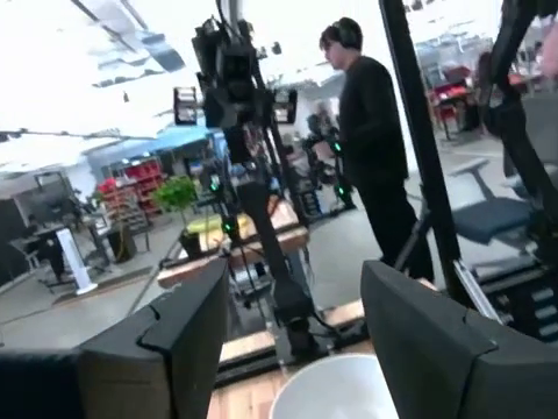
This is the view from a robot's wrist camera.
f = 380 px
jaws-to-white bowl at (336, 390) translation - 7.1 cm to the right, 29.7 cm down, 25.3 cm forward
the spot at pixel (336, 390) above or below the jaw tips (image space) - below
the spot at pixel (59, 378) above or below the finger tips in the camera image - below
